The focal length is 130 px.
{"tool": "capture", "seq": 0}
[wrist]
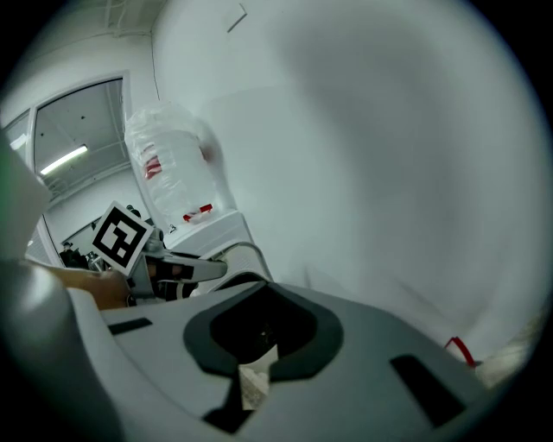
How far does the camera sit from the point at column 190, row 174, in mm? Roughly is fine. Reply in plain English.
362 mm or so.
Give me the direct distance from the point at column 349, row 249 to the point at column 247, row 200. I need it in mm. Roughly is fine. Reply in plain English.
About 330 mm apart.
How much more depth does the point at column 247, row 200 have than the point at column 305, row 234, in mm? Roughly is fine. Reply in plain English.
Something like 90 mm.
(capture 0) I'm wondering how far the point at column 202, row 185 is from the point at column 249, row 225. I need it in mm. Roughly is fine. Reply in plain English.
216 mm
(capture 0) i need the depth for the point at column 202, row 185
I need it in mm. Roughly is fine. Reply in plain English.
Close to 397 mm.
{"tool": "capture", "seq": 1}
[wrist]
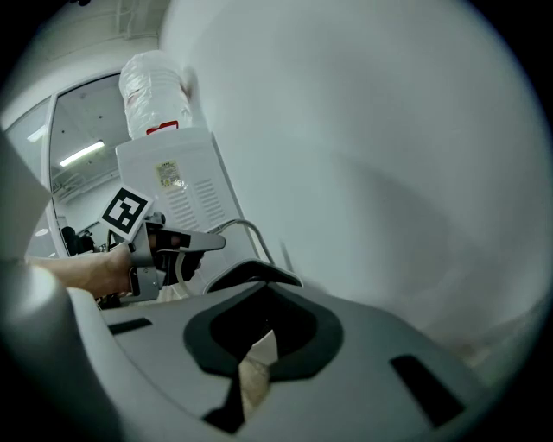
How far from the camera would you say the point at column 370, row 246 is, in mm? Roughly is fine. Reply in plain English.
Maybe 155 mm.
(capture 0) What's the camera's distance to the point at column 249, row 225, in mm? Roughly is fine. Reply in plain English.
I'd say 487 mm.
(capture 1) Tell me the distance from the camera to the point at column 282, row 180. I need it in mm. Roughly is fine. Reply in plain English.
Approximately 223 mm.
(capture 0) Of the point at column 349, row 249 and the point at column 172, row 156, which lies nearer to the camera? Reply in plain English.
The point at column 349, row 249, it seems.
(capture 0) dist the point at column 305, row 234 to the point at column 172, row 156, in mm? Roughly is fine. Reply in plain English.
approx 457 mm
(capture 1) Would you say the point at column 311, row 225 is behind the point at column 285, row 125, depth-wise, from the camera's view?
Yep.
